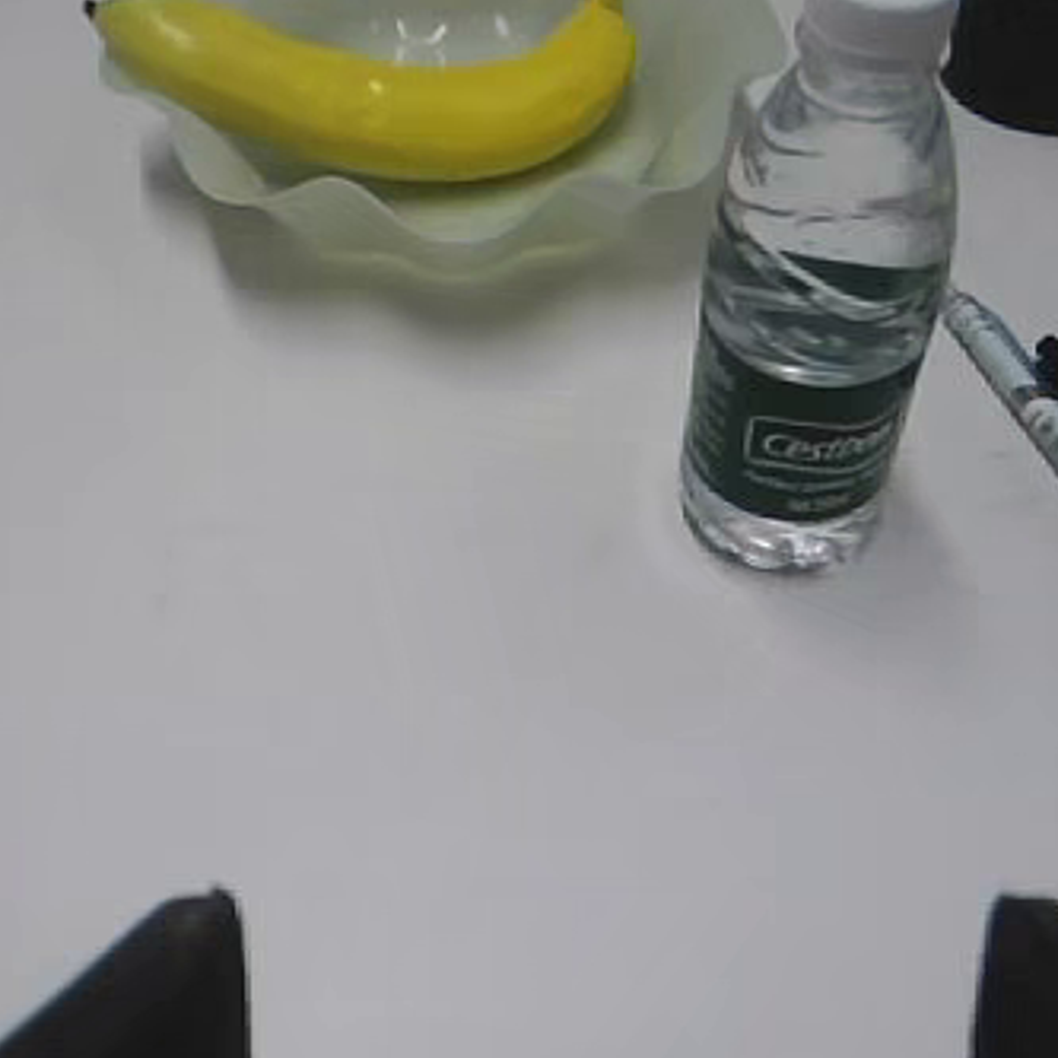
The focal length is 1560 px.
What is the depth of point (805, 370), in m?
0.375
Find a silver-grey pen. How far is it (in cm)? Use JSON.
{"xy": [976, 328], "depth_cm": 49.6}
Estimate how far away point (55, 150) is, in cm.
54.2
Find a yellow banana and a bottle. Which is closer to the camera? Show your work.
Yellow banana: pixel (335, 106), depth ~ 49.9 cm
Bottle: pixel (830, 255), depth ~ 35.2 cm
Depths: 35.2 < 49.9
Closer to the camera: bottle
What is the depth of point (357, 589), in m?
0.432
